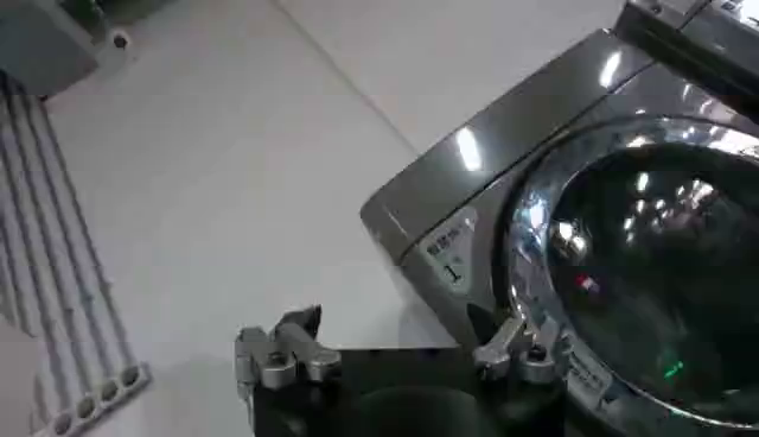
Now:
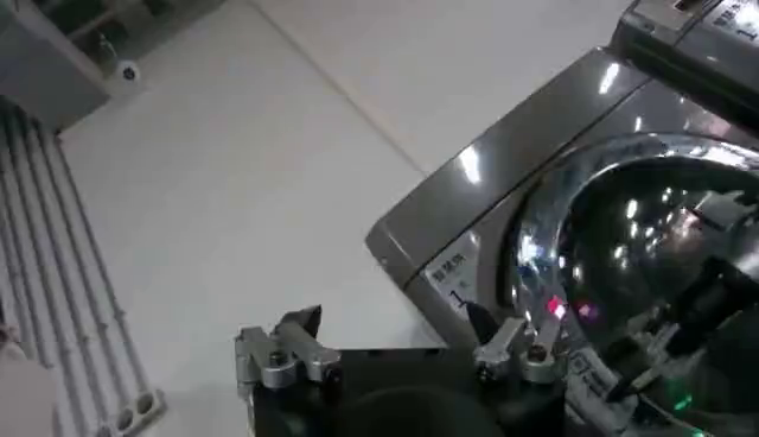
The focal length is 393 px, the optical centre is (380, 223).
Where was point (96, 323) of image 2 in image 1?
[81, 295]
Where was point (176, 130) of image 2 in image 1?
[168, 102]
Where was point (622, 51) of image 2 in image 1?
[626, 34]
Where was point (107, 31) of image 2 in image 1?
out of view
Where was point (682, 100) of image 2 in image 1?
[686, 85]
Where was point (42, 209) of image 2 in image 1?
[26, 177]
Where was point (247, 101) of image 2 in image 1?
[242, 76]
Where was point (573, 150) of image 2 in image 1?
[570, 132]
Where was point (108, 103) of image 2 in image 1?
[98, 72]
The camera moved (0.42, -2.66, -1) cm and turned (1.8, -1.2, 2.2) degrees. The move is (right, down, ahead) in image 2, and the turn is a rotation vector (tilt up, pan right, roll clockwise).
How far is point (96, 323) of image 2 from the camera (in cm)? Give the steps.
In image 1: (81, 295)
Lens distortion: small
Corrected for the turn = (81, 295) rotated by (-1.8, 1.2, -2.2) degrees = (95, 318)
Shift in y = 318 - 323 = -5 px, too small to triangulate
Depth by eye ≈ 164.9 cm
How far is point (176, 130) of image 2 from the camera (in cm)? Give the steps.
In image 1: (168, 102)
Lens distortion: small
Corrected for the turn = (168, 102) rotated by (-1.8, 1.2, -2.2) degrees = (176, 125)
Shift in y = 125 - 130 = -5 px, too small to triangulate
Depth by eye ≈ 203.1 cm
